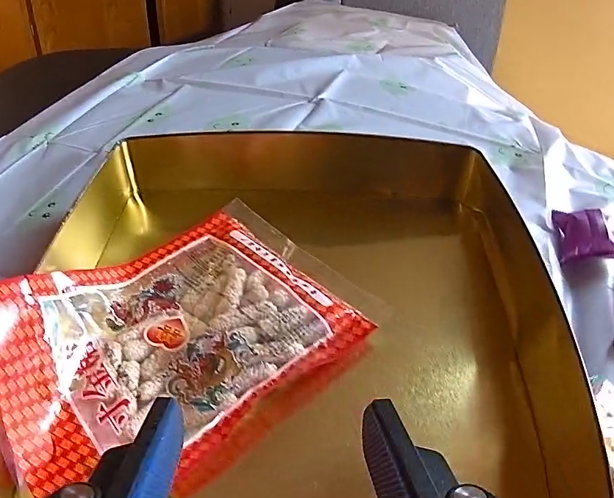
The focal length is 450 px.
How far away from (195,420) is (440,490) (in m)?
0.147

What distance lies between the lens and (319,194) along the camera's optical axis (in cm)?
35.3

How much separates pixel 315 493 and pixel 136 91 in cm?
49.2

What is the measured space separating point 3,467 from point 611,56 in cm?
115.5

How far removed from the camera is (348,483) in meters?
0.193

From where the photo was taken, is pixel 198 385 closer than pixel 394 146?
Yes

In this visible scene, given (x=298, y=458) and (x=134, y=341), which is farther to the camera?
(x=134, y=341)

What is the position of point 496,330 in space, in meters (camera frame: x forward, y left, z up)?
(0.261, -0.119, -0.049)

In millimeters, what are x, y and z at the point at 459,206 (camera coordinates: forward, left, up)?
(347, -122, 35)

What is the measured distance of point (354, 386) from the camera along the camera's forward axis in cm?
23.3

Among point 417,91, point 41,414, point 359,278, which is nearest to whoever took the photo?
point 41,414

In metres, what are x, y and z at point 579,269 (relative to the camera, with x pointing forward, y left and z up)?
(0.312, -0.216, -0.012)

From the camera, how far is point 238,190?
0.353m

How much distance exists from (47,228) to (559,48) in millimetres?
1012

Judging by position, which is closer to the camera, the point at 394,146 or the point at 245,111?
the point at 394,146

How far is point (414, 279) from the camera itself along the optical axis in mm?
291

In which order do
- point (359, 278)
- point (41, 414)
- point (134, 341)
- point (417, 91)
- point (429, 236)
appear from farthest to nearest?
point (417, 91) > point (429, 236) > point (359, 278) > point (134, 341) > point (41, 414)

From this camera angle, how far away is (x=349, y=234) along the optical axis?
320 millimetres

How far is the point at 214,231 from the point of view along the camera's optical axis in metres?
0.300

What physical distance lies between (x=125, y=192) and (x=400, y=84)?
1.174ft

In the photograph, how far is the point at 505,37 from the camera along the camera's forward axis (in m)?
0.858

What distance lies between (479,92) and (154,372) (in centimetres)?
53.2

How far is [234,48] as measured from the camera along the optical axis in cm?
62.1
